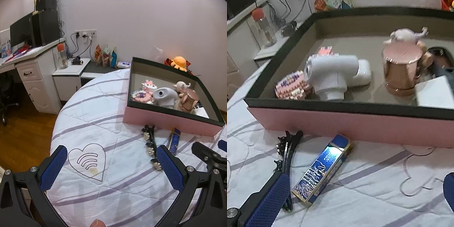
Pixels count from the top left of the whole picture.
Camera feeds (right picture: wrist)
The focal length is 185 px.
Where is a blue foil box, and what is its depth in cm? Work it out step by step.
Pixel: (322, 171)
Endpoints: (313, 162), (332, 177)
Apparent size = √((332 - 313)² + (177 - 162)²) = 24 px
Real size ≈ 2.4 cm
Distance from the camera = focal length × real size / apparent size = 185 × 2.4 / 24 = 18.5 cm
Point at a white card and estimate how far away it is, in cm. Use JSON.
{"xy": [436, 96], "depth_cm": 18.3}
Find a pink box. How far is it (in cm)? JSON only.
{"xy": [378, 128], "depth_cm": 17.4}
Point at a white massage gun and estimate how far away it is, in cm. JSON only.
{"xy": [330, 75], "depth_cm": 19.8}
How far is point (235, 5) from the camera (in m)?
0.717
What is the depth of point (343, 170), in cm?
18.3
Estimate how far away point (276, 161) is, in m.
0.197
